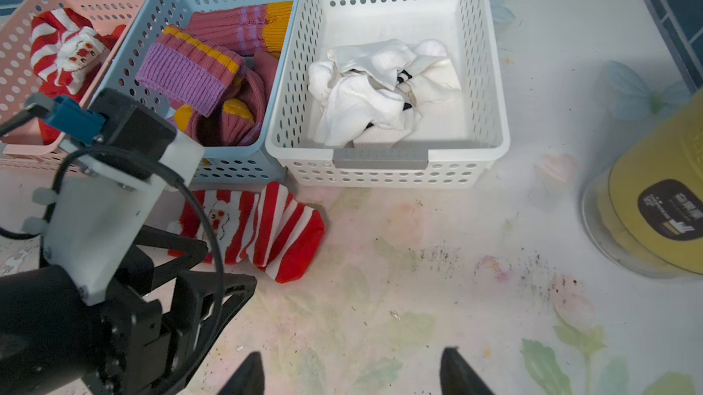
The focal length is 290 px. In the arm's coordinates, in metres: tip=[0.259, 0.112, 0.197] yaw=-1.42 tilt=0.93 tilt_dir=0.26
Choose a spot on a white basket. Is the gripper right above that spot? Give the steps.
White basket: pixel (499, 108)
Spot straight below the gripper: (376, 355)
Gap right in the image ≈ 0.117 m
Gap up in the image ≈ 0.179 m
Image right, in the arm's axes = (cos(yaw), sin(yaw)) = (cos(-1.42), sin(-1.42)) = (0.150, -0.989)
Image up, in the arm's axes = (-sin(yaw), cos(yaw)) = (0.989, 0.150)
Move = gap right × image right + gap up × image up = 0.117 × (0.150, -0.989) + 0.179 × (0.989, 0.150) = (0.195, -0.089) m
Goal = tip + move = (0.259, 0.112) + (0.195, -0.089) = (0.454, 0.023) m
Distance to move = √(0.195² + (-0.089)²) = 0.214 m
Lined up (within 0.02 m)? 0.214 ≥ 0.02, so no
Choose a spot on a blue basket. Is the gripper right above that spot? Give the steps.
Blue basket: pixel (236, 170)
Spot straight below the gripper: (376, 355)
Gap right in the image ≈ -0.142 m
Gap up in the image ≈ 0.165 m
Image right, in the arm's axes = (cos(yaw), sin(yaw)) = (cos(-1.42), sin(-1.42)) = (0.150, -0.989)
Image up, in the arm's axes = (-sin(yaw), cos(yaw)) = (0.989, 0.150)
Move = gap right × image right + gap up × image up = -0.142 × (0.150, -0.989) + 0.165 × (0.989, 0.150) = (0.142, 0.165) m
Goal = tip + move = (0.259, 0.112) + (0.142, 0.165) = (0.401, 0.277) m
Distance to move = √(0.142² + 0.165²) = 0.218 m
Lined up (within 0.02 m)? 0.218 ≥ 0.02, so no
